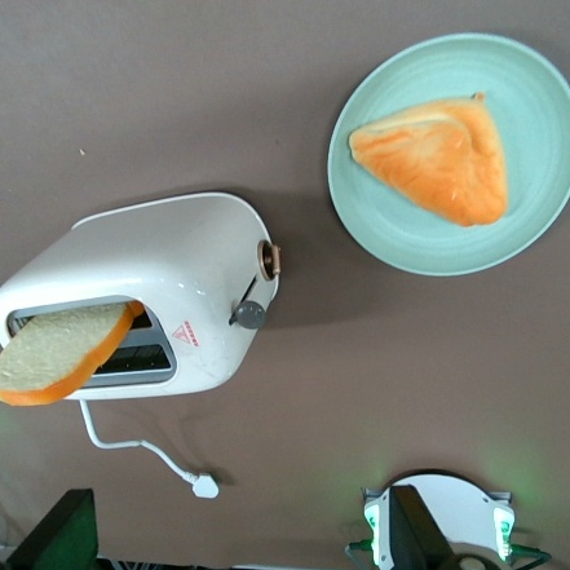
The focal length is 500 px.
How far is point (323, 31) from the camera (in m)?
0.40
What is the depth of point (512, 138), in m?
0.40
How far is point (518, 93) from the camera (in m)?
0.38
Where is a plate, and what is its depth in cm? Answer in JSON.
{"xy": [529, 97], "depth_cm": 38.3}
